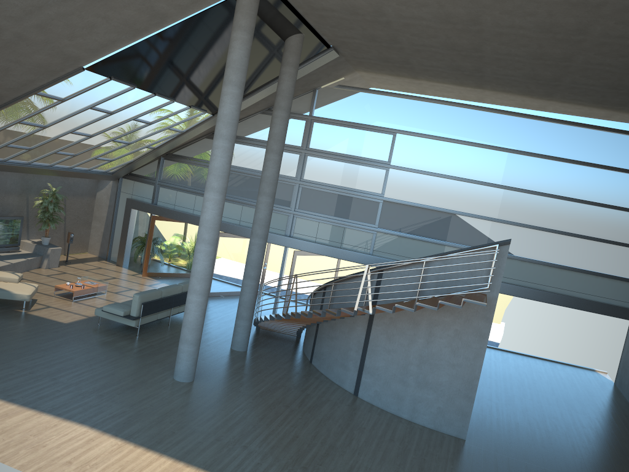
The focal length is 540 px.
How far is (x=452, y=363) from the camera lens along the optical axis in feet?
31.7

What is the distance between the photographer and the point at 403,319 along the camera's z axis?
397 inches

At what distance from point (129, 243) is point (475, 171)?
439 inches

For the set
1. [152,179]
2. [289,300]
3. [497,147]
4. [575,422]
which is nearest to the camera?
[289,300]

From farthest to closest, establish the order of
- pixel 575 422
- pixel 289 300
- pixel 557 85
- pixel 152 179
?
pixel 152 179
pixel 557 85
pixel 575 422
pixel 289 300

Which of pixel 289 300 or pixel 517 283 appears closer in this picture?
pixel 289 300

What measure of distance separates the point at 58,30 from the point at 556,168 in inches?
470

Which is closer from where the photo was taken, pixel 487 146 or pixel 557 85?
pixel 557 85

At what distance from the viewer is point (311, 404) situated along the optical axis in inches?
391

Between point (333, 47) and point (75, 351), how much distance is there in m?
8.54

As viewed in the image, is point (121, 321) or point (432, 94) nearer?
point (121, 321)

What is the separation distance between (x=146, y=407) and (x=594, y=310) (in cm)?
1137

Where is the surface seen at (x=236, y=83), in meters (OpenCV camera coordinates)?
(-1.33, -2.59, 9.30)

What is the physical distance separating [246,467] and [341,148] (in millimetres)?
9778

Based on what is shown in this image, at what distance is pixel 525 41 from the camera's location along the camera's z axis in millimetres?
9733

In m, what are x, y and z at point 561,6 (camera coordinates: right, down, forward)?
(3.58, -3.32, 7.88)

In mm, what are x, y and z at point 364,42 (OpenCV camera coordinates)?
(1084, -4195, 11791)

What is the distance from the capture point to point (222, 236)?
16193 mm

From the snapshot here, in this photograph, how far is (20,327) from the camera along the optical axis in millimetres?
10943

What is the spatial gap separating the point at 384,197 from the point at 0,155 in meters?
9.79

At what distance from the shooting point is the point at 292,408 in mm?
9587

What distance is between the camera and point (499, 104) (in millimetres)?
15651

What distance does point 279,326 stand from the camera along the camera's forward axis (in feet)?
41.8
